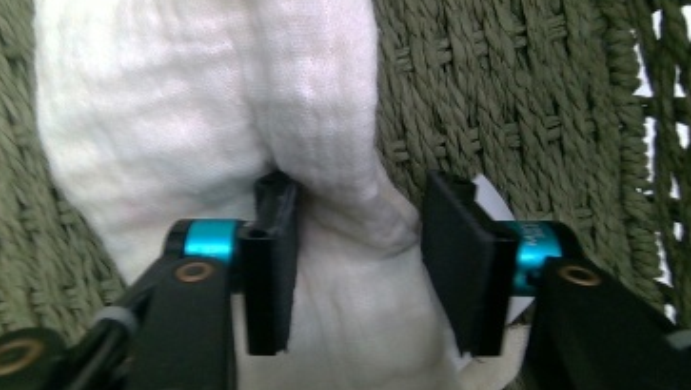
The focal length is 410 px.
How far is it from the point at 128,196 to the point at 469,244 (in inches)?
2.76

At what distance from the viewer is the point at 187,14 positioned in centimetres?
7.8

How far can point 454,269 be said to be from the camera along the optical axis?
0.081 metres

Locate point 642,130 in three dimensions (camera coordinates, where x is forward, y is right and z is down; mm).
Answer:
(110, 76, -17)

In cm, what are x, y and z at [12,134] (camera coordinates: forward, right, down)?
(10.3, -8.8, -1.6)

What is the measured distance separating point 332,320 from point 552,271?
0.155 feet

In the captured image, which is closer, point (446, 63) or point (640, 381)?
point (640, 381)

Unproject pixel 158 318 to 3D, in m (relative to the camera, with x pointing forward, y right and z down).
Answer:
(0.057, -0.027, 0.018)

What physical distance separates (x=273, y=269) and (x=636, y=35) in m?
0.104

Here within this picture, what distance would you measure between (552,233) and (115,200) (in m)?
0.089

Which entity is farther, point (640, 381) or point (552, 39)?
point (552, 39)

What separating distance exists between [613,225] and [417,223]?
0.058 meters

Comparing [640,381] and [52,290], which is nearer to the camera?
[640,381]

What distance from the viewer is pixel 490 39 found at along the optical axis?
0.344 feet

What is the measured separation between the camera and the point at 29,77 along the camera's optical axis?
0.101 m

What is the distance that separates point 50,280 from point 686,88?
165 mm

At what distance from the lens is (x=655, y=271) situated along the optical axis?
11.7 centimetres

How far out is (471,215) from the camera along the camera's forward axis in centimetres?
7.7

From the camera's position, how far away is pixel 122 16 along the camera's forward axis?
0.079 metres

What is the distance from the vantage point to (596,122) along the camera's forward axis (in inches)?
4.36

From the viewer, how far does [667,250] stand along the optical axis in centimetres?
11.3
